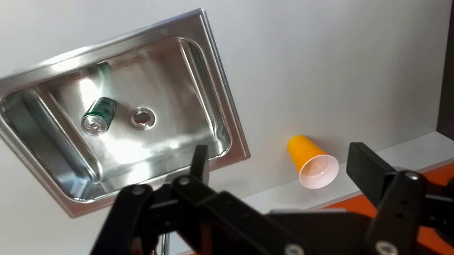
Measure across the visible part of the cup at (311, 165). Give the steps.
Actual size ≈ 12.7 cm
Edges: (287, 148), (332, 181)
Size in the image = √((332 - 287)² + (181 - 148)²) = 56 px
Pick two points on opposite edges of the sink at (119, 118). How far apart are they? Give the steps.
Actual size ≈ 47.3 cm
Edges: (15, 153), (227, 83)
Size in the image = √((227 - 15)² + (153 - 83)²) = 223 px
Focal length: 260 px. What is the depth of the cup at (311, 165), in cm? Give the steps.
Distance from the camera = focal length · actual size / size in the image = 260 · 12.7 / 56 = 59.0 cm
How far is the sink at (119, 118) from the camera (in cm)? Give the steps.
Distance from the camera = focal length · actual size / size in the image = 260 · 47.3 / 223 = 55.1 cm
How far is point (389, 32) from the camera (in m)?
0.572
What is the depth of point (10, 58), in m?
0.479
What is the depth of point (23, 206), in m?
0.639
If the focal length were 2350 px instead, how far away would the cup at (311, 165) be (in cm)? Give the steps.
Distance from the camera = focal length · actual size / size in the image = 2350 · 12.7 / 56 = 532.9 cm
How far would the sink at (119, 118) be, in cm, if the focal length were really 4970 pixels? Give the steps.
Distance from the camera = focal length · actual size / size in the image = 4970 · 47.3 / 223 = 1054.2 cm
